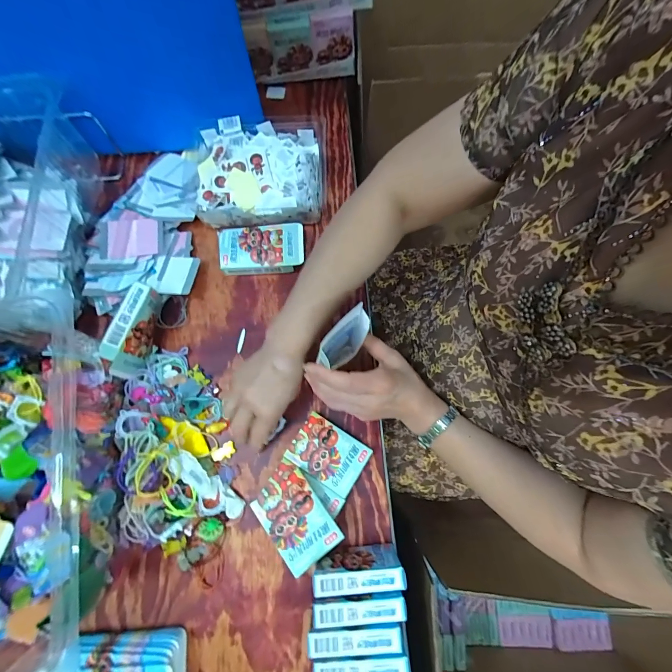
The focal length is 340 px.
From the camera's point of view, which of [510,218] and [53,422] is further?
[53,422]

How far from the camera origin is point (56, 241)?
1.529 ft

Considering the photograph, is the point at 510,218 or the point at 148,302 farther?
the point at 148,302

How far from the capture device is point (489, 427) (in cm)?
37.8

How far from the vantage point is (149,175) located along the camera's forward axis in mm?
570

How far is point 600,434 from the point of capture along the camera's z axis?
201 millimetres

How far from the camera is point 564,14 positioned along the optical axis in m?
0.20

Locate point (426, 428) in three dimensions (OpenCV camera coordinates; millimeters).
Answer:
(101, 104, 372)

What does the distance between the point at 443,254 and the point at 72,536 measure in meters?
0.58

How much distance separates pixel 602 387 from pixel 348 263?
24.5 cm

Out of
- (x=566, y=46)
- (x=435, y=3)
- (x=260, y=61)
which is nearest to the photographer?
(x=566, y=46)

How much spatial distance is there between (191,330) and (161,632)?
0.36 m

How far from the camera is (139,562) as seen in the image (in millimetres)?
411

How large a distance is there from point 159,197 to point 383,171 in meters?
0.39

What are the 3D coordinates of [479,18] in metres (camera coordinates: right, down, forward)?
(0.458, -1.007, 1.108)

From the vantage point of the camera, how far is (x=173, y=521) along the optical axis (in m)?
0.40

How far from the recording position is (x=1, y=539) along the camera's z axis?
31.7cm

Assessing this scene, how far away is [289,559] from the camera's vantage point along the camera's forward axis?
14.07 inches

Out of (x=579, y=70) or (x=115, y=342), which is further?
(x=115, y=342)

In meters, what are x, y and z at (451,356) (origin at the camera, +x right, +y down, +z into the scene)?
(0.135, 0.026, 0.393)

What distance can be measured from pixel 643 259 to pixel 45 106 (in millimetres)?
731

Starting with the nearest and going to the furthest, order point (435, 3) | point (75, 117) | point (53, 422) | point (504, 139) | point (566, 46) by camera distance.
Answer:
point (566, 46)
point (504, 139)
point (53, 422)
point (75, 117)
point (435, 3)

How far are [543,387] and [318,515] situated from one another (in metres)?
0.27
